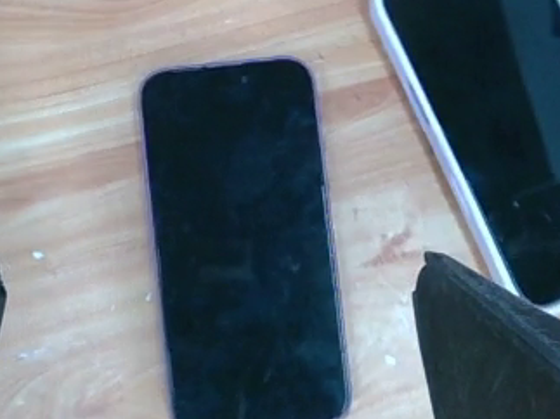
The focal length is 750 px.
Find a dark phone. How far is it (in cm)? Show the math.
Position in the image: (229, 116)
Endpoints: (157, 256), (329, 238)
Size in pixels = √((329 − 157)² + (256 − 238)²) = 173 px
Physical size ≈ 6.8 cm
Distance = focal length × physical size / size in pixels = 750 × 6.8 / 173 = 29.5 cm
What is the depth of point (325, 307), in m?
0.29
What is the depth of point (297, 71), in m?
0.30
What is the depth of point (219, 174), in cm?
29.8
